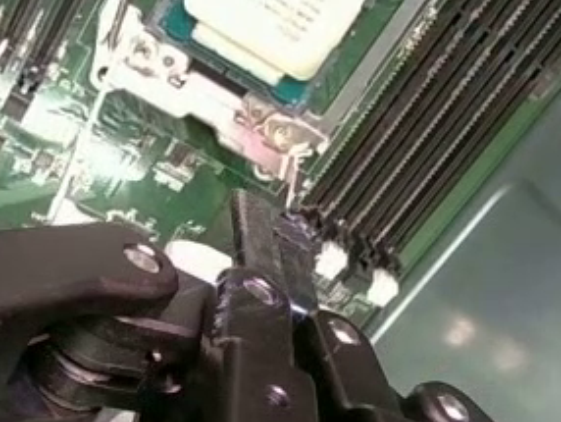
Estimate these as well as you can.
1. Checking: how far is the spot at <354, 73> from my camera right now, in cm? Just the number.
23.4
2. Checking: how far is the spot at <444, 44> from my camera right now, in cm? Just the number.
23.2
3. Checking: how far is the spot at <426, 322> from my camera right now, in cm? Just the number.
25.1
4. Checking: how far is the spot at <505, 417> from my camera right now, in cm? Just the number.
20.2
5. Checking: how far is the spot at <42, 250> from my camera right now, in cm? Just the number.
9.9
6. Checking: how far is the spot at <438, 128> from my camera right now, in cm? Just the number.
24.4
